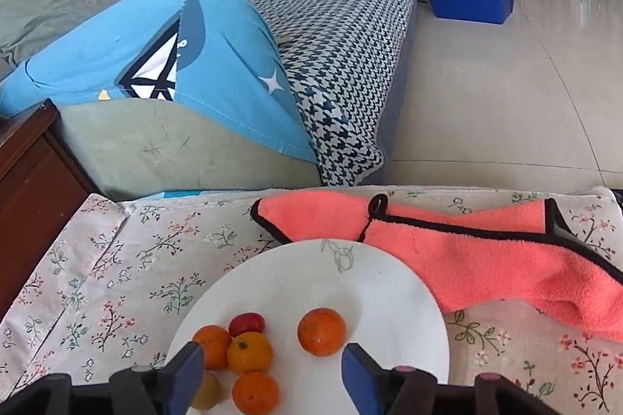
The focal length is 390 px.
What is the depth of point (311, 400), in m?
0.24
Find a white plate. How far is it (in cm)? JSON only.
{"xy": [388, 310], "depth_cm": 25.1}
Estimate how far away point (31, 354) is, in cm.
37.7
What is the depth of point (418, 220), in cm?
26.4
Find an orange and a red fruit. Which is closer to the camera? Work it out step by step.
Orange: pixel (254, 391), depth: about 23.2 cm
Red fruit: pixel (248, 322), depth: about 27.5 cm
Depths: 23.2 < 27.5
Closer: orange
